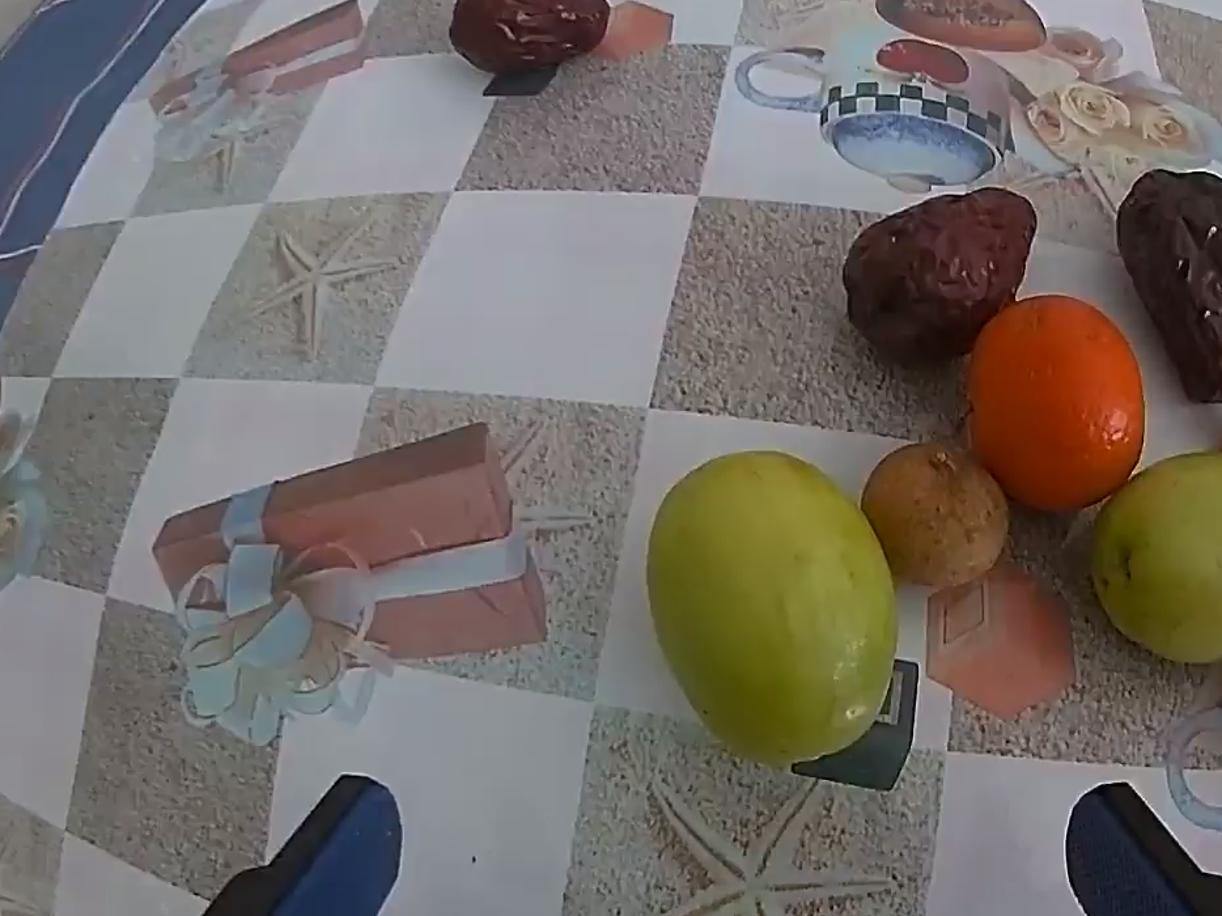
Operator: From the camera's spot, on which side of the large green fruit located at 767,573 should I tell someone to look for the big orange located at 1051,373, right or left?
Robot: right
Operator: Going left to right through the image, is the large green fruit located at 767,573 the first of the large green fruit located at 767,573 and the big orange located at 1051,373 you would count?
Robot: yes
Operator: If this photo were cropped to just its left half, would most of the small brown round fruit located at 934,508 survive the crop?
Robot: no
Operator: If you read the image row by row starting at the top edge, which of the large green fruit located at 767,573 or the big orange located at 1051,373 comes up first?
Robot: the big orange
